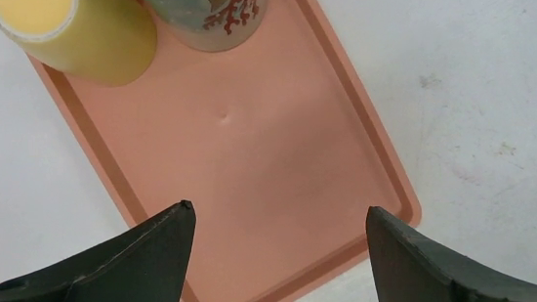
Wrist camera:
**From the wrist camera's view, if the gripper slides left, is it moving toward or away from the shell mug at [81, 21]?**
toward

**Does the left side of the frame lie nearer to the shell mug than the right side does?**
yes

